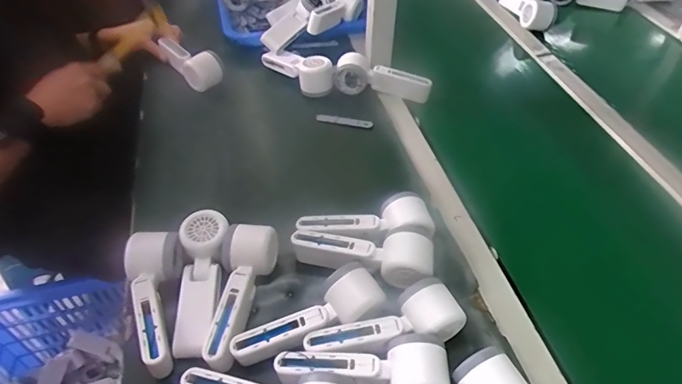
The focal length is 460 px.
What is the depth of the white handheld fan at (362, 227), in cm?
58.6
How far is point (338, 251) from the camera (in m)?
0.532
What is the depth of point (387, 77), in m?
0.805
